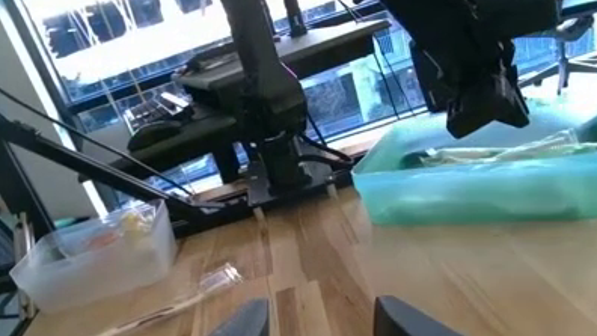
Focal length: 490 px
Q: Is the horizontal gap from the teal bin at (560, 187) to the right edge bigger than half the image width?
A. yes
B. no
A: B.
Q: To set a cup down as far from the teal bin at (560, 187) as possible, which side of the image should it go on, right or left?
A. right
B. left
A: B.
